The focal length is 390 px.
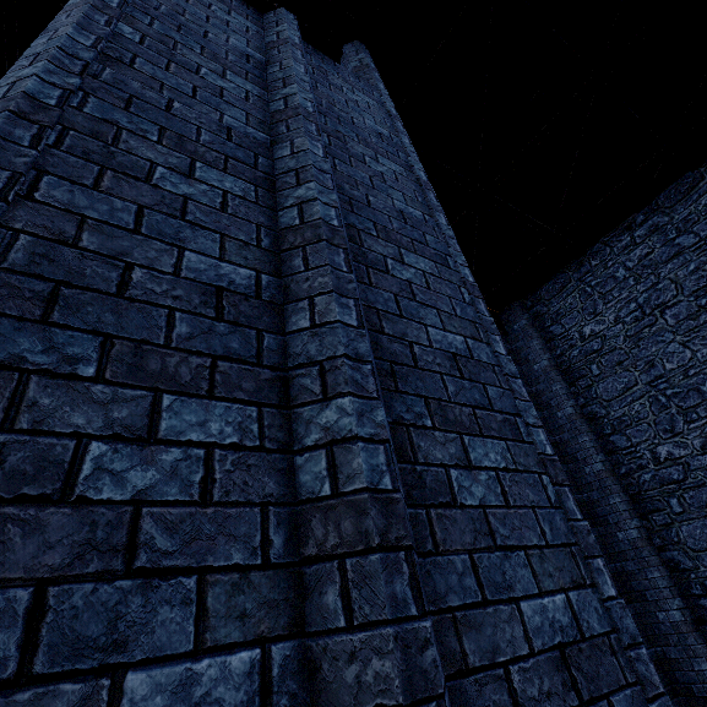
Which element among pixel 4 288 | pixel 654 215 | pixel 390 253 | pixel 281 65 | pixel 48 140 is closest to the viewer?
pixel 4 288

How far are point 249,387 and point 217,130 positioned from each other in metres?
1.88

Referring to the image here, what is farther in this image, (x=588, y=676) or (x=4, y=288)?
(x=588, y=676)

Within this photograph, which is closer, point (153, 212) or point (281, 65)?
point (153, 212)

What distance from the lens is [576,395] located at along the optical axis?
10.9 m

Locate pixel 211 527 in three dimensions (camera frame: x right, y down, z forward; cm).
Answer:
(-44, 53, 120)

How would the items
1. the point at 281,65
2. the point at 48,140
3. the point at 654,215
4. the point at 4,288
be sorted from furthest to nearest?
the point at 654,215, the point at 281,65, the point at 48,140, the point at 4,288

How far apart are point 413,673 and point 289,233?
1964 mm

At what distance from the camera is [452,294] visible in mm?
3003

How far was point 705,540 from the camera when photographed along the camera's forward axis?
8.25m

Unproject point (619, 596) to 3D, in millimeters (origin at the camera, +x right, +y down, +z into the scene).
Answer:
(1360, 1242, 2095)

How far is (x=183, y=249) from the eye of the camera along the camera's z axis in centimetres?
175

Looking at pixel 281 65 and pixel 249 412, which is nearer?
pixel 249 412

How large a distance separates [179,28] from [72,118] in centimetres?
187

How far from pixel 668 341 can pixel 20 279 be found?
1169 centimetres

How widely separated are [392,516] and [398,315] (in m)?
1.33

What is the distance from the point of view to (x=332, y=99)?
4029 millimetres

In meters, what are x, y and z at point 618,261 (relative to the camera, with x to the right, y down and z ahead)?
(7.02, -2.45, 10.64)

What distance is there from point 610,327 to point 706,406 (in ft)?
8.82

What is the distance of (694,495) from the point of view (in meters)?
8.51

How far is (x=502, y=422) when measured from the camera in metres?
2.41

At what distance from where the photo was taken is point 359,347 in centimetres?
178

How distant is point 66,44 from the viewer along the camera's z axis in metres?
2.09
